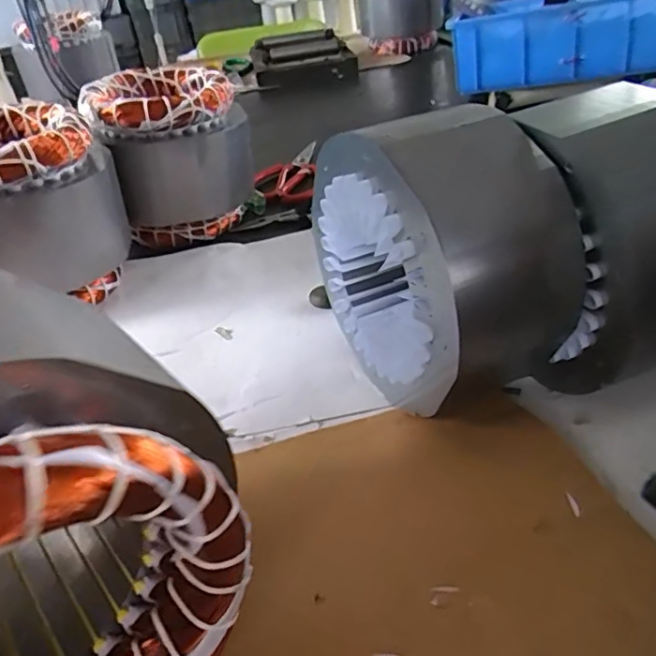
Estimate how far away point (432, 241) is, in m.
0.272
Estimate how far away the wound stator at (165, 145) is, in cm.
54.1
